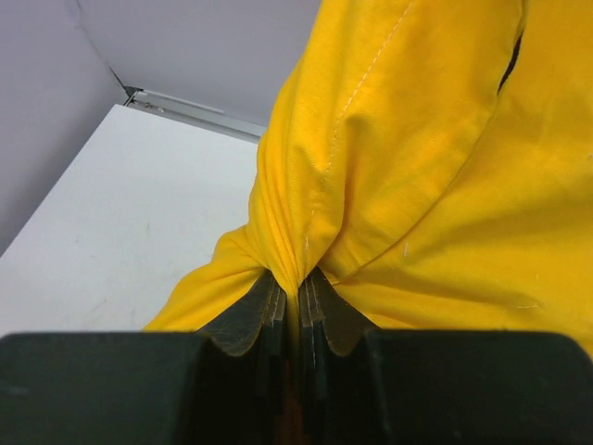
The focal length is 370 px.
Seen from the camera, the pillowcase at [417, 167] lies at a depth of 169 millimeters.
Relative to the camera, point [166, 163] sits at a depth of 538 millimeters.
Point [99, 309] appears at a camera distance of 461 millimeters.
